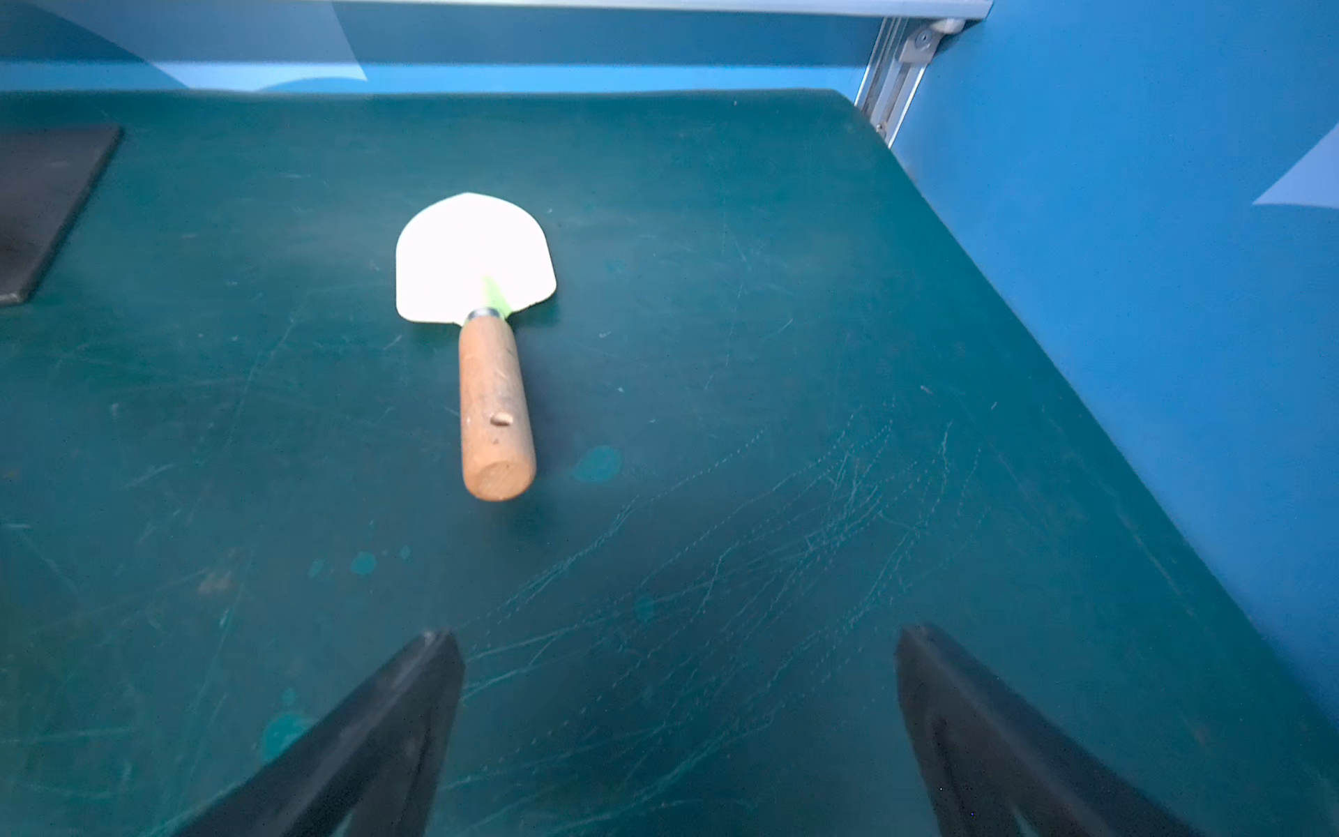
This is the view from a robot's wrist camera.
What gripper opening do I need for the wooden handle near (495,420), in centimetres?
About 2.5 cm, judging by the image.
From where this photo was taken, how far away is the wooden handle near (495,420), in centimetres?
It's roughly 17.8 cm from the lens.
